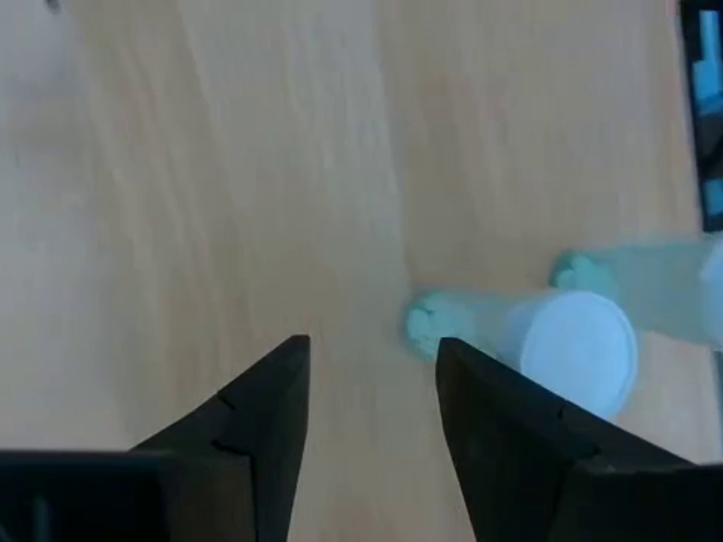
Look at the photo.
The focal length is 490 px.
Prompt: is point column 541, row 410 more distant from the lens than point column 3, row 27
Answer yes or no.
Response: no

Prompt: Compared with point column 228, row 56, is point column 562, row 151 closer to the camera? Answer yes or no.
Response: no

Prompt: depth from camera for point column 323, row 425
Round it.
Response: 15 cm

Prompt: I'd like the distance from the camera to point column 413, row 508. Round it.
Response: 15 cm

